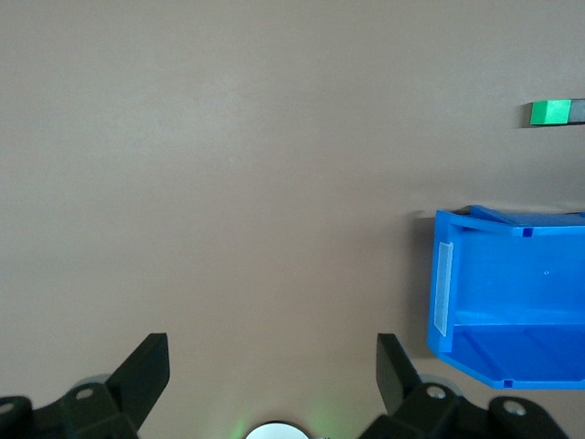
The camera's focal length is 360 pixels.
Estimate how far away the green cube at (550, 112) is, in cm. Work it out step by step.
True span ≈ 3.4 cm
Edge pixels: (550, 101), (550, 123)
Apparent span = 123 - 101 = 22 px
Distance from the camera = focal length · true span / apparent span = 360 · 3.4 / 22 = 55.6 cm
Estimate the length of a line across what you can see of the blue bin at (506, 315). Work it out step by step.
True span ≈ 25.3 cm
Edge pixels: (506, 213), (506, 387)
Apparent span = 387 - 213 = 174 px
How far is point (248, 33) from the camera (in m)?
0.552
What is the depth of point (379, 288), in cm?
63.6
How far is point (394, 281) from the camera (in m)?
0.632
